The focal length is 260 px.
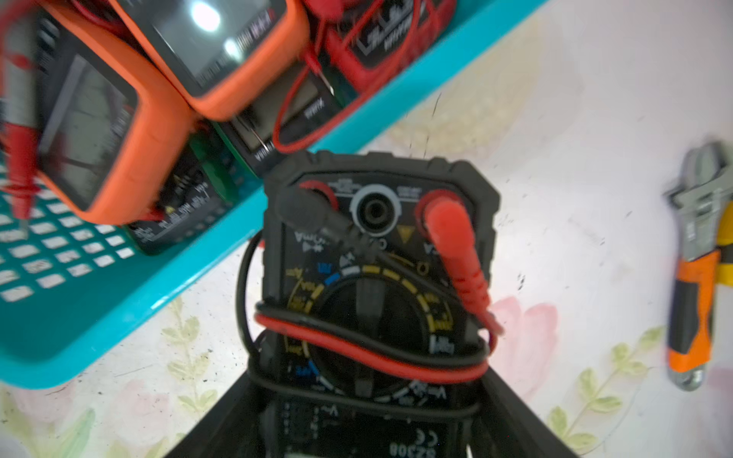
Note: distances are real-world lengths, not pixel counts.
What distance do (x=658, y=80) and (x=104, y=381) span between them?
0.539 m

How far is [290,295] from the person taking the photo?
7.1 cm

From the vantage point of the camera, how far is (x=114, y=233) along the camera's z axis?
0.620 ft

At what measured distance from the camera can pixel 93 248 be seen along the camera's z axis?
0.174 m

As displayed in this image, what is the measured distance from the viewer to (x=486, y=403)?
68mm

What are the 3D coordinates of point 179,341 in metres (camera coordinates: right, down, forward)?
(-0.167, 0.099, 0.233)

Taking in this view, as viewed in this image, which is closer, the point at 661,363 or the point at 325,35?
the point at 325,35

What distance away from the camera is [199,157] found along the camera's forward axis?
0.567 ft

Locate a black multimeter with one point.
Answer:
(377, 254)

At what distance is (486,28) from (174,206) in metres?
0.203

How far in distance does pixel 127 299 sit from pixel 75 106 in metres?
0.095

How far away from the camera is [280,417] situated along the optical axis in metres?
0.068

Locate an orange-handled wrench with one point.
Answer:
(693, 278)

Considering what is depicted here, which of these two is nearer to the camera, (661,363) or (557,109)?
(557,109)

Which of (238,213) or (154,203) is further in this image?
(154,203)

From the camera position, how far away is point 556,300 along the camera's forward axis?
23.0 cm

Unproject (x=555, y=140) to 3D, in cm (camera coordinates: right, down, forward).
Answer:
(15.9, -6.4, 21.2)

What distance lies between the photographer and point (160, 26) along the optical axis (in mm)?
132

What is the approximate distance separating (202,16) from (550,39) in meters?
0.243
